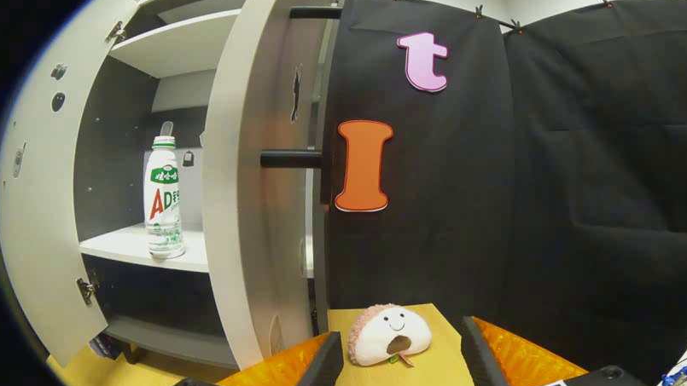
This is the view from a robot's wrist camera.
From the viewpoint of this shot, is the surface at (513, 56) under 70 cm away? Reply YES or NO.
NO
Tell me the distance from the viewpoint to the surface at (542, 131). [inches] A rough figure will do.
31 in
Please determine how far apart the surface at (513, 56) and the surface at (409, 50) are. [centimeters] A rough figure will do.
50 cm
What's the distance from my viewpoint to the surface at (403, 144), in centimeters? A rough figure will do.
86 cm
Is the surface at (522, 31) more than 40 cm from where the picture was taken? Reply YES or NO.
YES
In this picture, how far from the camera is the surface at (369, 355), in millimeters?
501 mm
